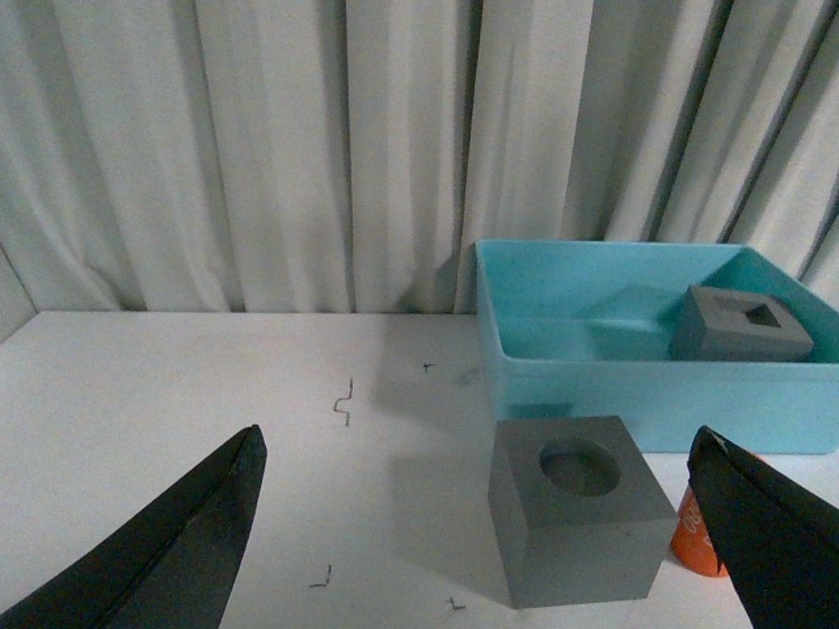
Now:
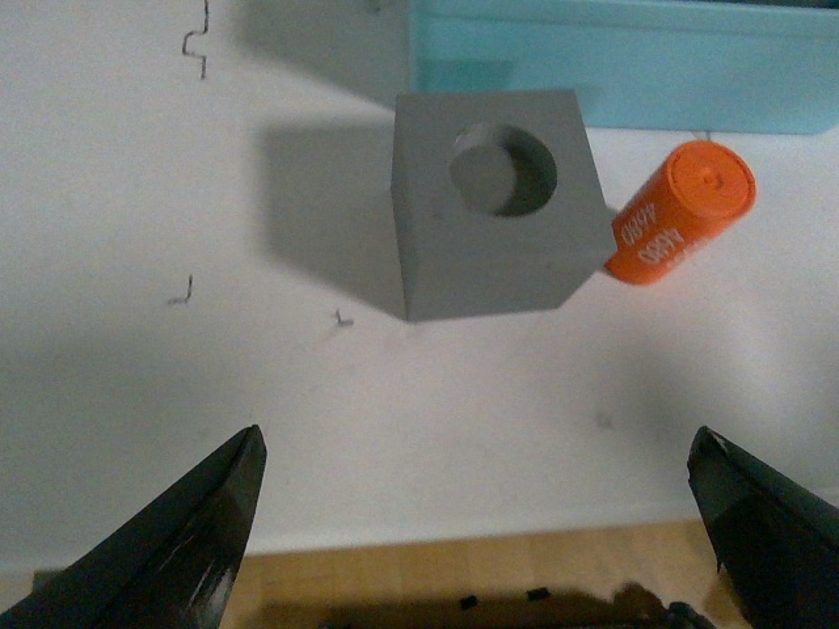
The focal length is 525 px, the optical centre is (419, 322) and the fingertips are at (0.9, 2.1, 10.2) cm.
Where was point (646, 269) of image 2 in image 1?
[713, 554]
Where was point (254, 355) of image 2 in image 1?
out of view
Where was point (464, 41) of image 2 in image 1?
[535, 391]
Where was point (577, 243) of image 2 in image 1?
[647, 514]
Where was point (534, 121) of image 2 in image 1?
[594, 434]
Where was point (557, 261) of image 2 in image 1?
[635, 528]
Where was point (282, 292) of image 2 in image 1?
[405, 581]
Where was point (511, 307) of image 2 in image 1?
[606, 590]
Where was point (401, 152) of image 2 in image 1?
[503, 456]
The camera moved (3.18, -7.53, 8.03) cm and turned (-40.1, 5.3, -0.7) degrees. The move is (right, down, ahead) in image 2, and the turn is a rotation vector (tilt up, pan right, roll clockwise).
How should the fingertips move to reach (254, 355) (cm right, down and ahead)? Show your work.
Match in image 1: out of view, so can't triangulate
Depth by eye ≈ 28.1 cm
Right of the camera = (x − centre x) × depth / focal length = (254 − 419) × 28.1 / 525 = -8.8 cm
Down from the camera = (y − centre y) × depth / focal length = (355 − 322) × 28.1 / 525 = 1.8 cm
Offset = (right, down, depth) − fingertips = (-8.8, 1.8, 28.1) − (0.9, 2.1, 10.2) = (-9.7, -0.3, 17.9) cm
Is that point where the fingertips would close? no
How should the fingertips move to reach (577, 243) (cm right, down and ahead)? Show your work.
Match in image 1: (647, 514)
Lens distortion: small
With the camera's turn undone = (647, 514) rotated by (40.1, -5.3, 0.7) degrees = (590, 133)
Disparity in y = 133 − 243 = -110 px
Pixels from centre = 133 − 322 = -189 px
Depth = (focal length × move down − pixels from centre × move ahead) / disparity = (525 × (-7.53) − (-189) × 8.03) / (-110) = (-3953.25 − (-1517.67)) / (-110) = -2435.58 / (-110) = 22.1 cm
Right of the camera = (x − centre x) × depth / focal length = (577 − 419) × 22.1 / 525 = 6.7 cm
Down from the camera = (y − centre y) × depth / focal length = (243 − 322) × 22.1 / 525 = -3.3 cm
Offset = (right, down, depth) − fingertips = (6.7, -3.3, 22.1) − (0.9, 2.1, 10.2) = (5.8, -5.4, 11.9) cm
Is that point where the fingertips would close? no
